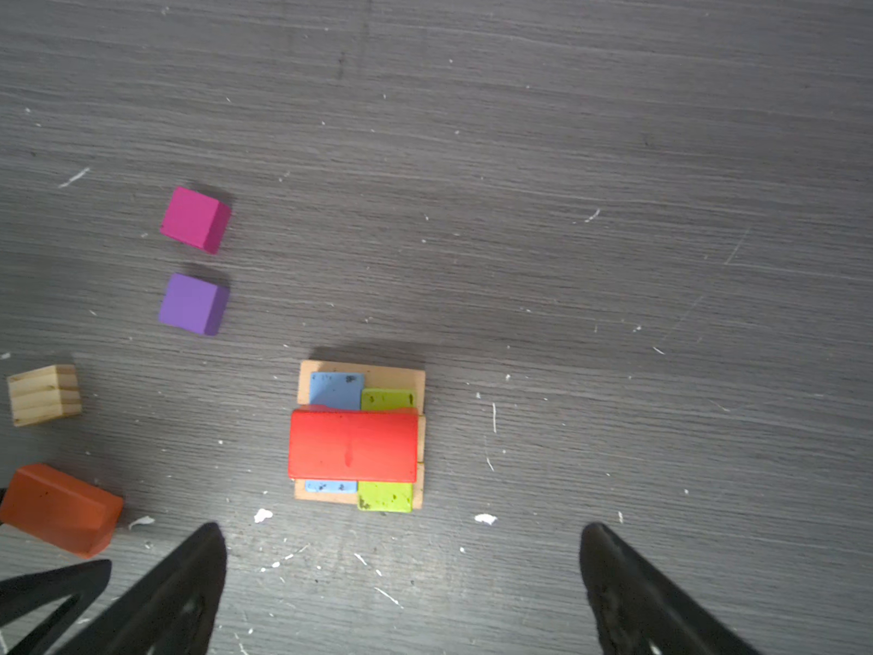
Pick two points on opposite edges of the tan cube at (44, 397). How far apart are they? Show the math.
Real span ≈ 3.0 cm
Edge pixels: (38, 369), (50, 420)
Span in the image = sqrt((50 - 38)^2 + (420 - 369)^2) = 52 px
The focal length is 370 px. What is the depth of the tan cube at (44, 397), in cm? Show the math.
Depth = focal length * real span / span in the image = 370 * 3.0 / 52 = 21.3 cm
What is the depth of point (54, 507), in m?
0.21
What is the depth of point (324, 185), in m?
0.24
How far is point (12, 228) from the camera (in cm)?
24.2
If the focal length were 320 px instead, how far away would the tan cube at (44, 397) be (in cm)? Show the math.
Depth = focal length * real span / span in the image = 320 * 3.0 / 52 = 18.5 cm
